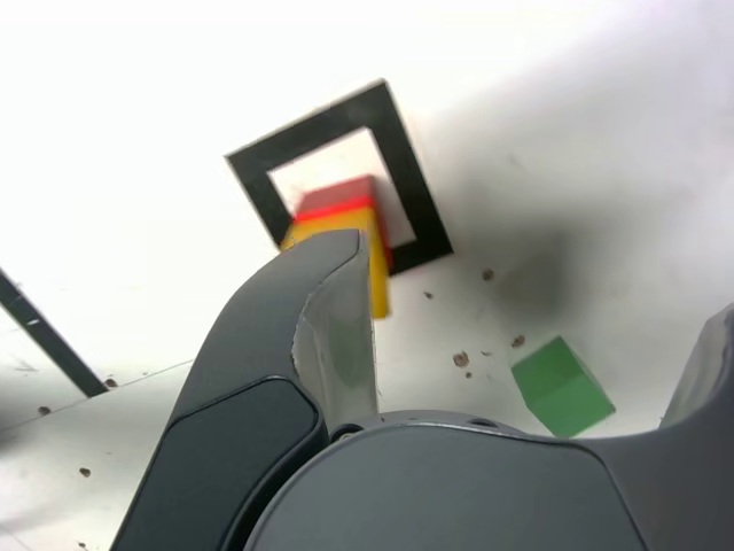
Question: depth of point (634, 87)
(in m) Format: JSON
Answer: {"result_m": 0.228}

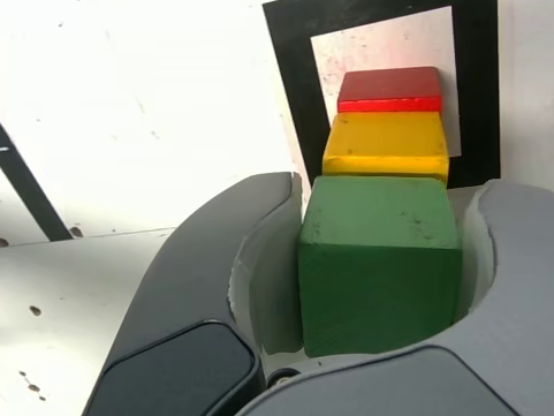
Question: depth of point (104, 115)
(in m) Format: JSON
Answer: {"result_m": 0.251}

